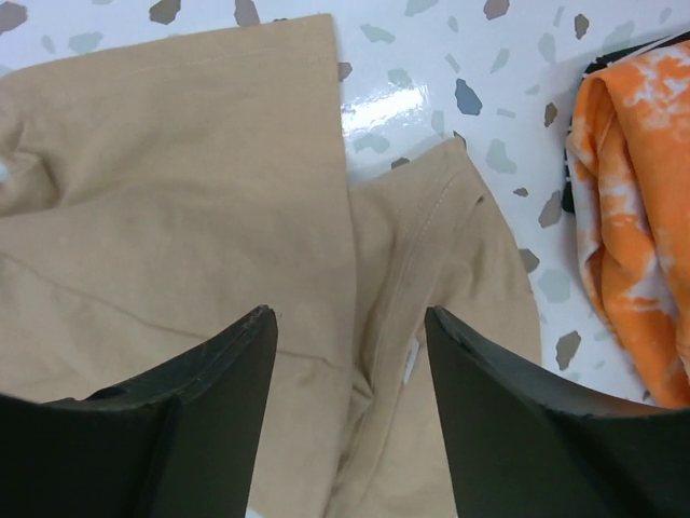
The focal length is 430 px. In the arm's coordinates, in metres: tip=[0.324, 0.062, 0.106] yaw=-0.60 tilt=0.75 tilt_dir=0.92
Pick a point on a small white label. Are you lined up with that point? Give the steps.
Small white label: pixel (413, 351)
Where the gripper would land if lowered straight down: (343, 276)
Gap right in the image ≈ 0.042 m
Gap up in the image ≈ -0.047 m
Image right, in the arm's axes = (cos(yaw), sin(yaw)) = (cos(-0.60), sin(-0.60)) = (0.825, -0.565)
Image up, in the arm's axes = (-sin(yaw), cos(yaw)) = (0.565, 0.825)
Move = gap right × image right + gap up × image up = 0.042 × (0.825, -0.565) + (-0.047) × (0.565, 0.825) = (0.008, -0.063) m
Target = tip + move = (0.324, 0.062) + (0.008, -0.063) = (0.332, -0.001) m
Distance to move = √(0.008² + (-0.063)²) = 0.064 m
Lined up (within 0.02 m)? 0.064 ≥ 0.02, so no
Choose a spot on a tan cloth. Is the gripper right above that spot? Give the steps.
Tan cloth: pixel (176, 199)
Where the gripper would land if lowered straight down: (343, 276)
Gap right in the image ≈ -0.092 m
Gap up in the image ≈ 0.044 m
Image right, in the arm's axes = (cos(yaw), sin(yaw)) = (cos(-0.60), sin(-0.60)) = (0.825, -0.565)
Image up, in the arm's axes = (-sin(yaw), cos(yaw)) = (0.565, 0.825)
Move = gap right × image right + gap up × image up = -0.092 × (0.825, -0.565) + 0.044 × (0.565, 0.825) = (-0.051, 0.088) m
Target = tip + move = (0.324, 0.062) + (-0.051, 0.088) = (0.273, 0.150) m
Distance to move = √((-0.051)² + 0.088²) = 0.102 m
Lined up (within 0.02 m)? 0.102 ≥ 0.02, so no
